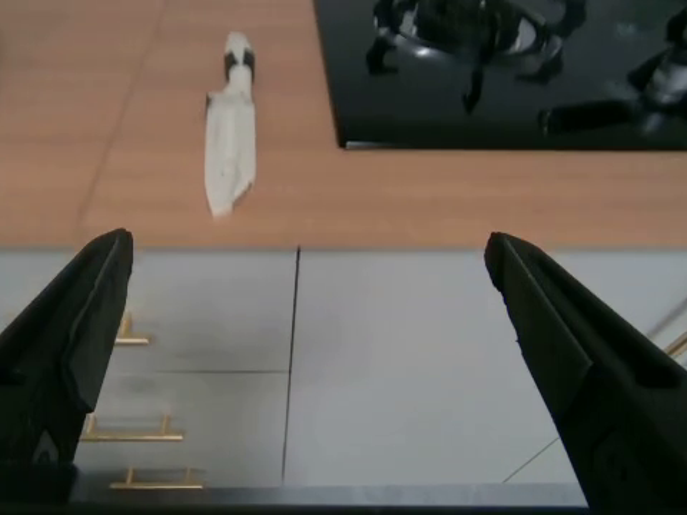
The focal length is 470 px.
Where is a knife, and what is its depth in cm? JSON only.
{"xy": [231, 129], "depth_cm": 39.1}
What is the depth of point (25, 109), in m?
0.425
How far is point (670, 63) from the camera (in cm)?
43.1
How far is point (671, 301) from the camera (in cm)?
42.5
